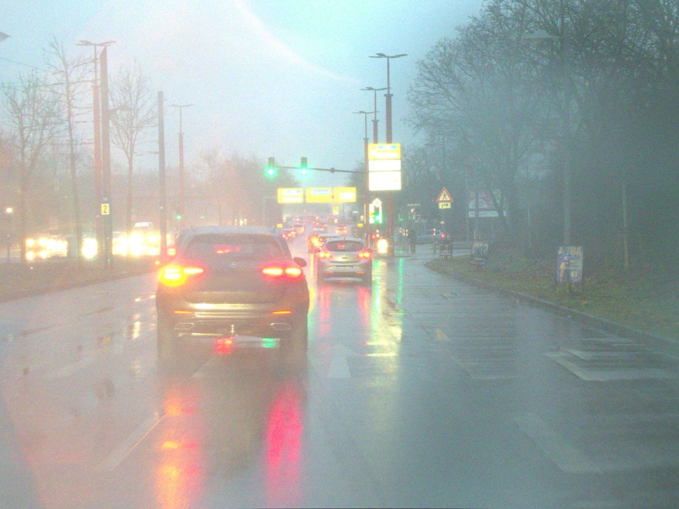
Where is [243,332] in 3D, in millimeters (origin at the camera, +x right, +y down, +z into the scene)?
(-1121, 902, 16944)

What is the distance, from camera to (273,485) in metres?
16.8

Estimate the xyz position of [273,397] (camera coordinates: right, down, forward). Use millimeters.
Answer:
(-766, 1645, 16896)

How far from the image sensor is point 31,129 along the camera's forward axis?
131ft

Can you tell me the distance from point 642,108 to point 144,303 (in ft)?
80.9

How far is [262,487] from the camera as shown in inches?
666

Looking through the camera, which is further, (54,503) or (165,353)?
(165,353)

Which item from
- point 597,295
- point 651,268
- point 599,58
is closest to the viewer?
point 597,295

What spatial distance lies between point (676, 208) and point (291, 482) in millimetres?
31121

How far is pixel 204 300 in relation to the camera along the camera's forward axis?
17.1 metres

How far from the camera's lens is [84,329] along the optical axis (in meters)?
16.7

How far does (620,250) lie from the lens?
43.9 m

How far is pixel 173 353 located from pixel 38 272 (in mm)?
24467

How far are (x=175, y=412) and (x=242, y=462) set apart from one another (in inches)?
38.1

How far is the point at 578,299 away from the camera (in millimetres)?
30963

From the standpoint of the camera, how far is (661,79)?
38242 mm

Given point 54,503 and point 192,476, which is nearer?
point 54,503

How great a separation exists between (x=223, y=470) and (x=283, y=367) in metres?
1.37

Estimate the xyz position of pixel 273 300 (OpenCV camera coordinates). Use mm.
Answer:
(-775, 539, 17025)

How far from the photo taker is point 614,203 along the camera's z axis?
50123mm

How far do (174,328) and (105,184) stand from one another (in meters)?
38.8

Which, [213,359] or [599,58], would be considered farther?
[599,58]

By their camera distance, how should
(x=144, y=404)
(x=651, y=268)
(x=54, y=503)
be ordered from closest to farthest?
(x=54, y=503)
(x=144, y=404)
(x=651, y=268)
